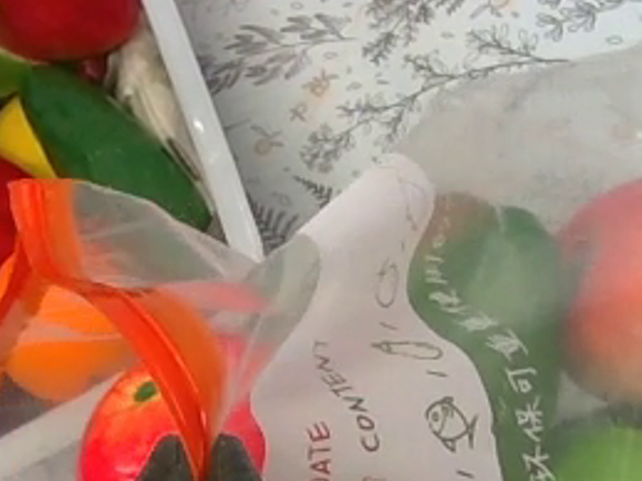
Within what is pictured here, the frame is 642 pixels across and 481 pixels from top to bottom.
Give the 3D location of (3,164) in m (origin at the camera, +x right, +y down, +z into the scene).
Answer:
(-0.155, -0.037, 0.466)

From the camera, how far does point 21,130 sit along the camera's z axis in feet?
1.576

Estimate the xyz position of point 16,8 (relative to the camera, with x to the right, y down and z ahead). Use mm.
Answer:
(-145, -110, 461)

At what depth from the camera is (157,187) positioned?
413mm

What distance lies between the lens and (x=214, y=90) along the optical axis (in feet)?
1.763

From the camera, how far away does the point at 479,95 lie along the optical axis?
18.23 inches

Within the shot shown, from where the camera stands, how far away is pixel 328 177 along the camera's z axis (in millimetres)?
497

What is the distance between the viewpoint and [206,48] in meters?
0.546

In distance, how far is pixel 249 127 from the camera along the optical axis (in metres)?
0.523

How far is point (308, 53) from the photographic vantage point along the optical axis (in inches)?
20.42

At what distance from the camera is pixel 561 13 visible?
467 mm
